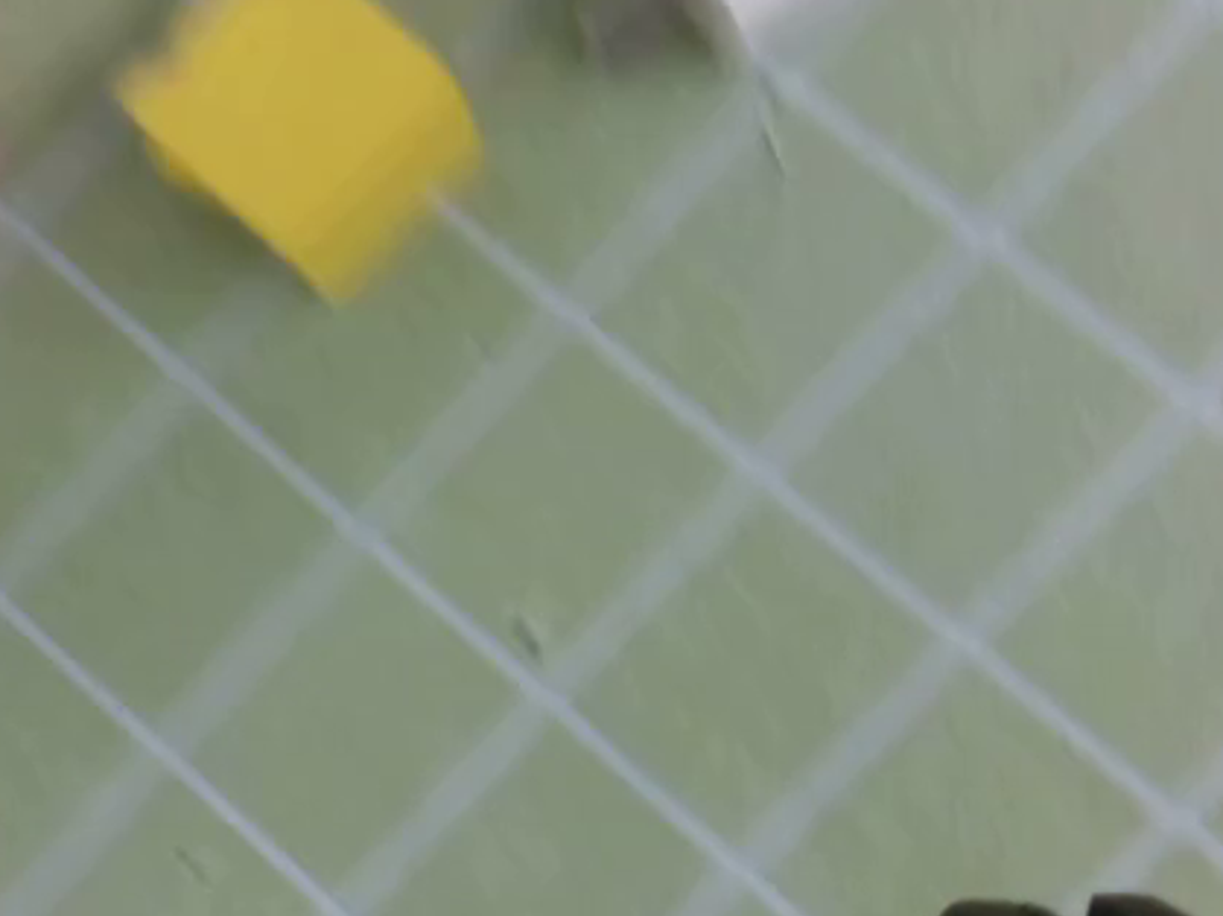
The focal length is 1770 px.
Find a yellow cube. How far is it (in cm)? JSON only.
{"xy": [293, 100], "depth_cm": 26.9}
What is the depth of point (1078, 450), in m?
0.279
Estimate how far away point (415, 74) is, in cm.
26.8
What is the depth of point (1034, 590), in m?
0.278
